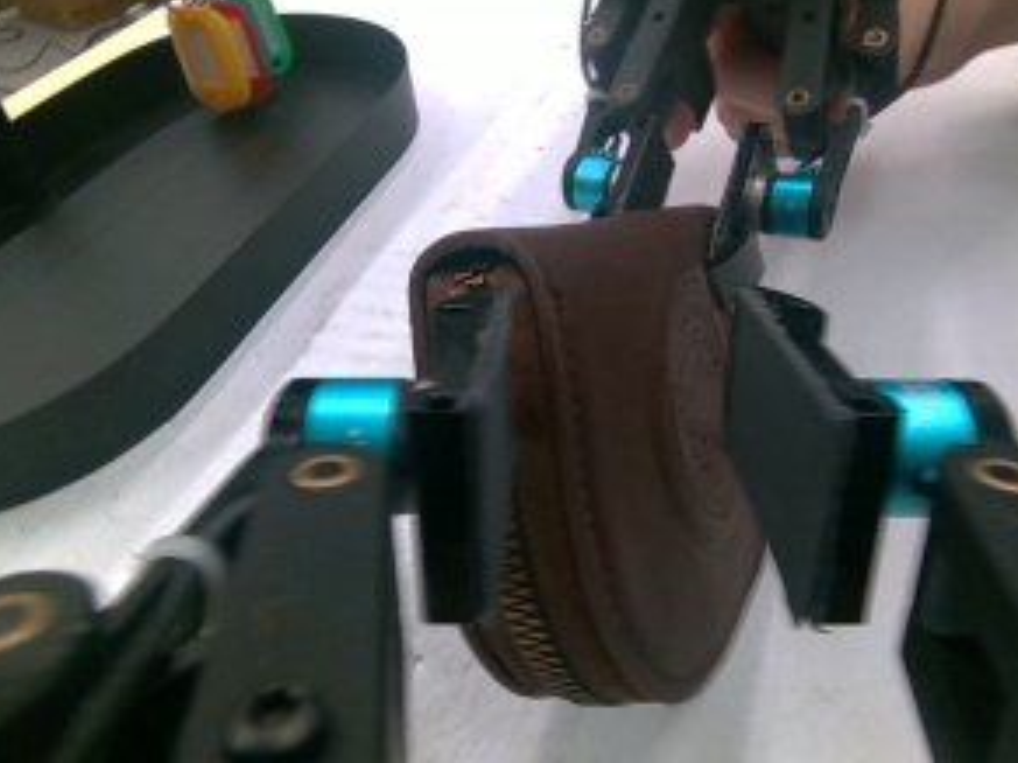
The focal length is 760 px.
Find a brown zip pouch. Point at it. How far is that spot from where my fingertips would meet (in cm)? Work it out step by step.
Where the fingertips would meet: pixel (617, 393), depth: about 11.4 cm
Brown zip pouch: pixel (606, 628), depth: about 11.2 cm
Forward = object depth - fingertip depth = 11.2 - 11.4 = -0.2 cm
Right of the fingertips: about -0.2 cm
Down from the fingertips: about 3.5 cm
Distance = sqrt(forward^2 + right^2 + down^2) = sqrt((-0.2)^2 + (-0.2)^2 + 3.5^2) = 3.5 cm
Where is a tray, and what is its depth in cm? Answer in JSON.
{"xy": [29, 323], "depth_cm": 27.5}
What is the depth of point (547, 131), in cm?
35.2
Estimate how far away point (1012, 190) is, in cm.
30.0
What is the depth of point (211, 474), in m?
0.22
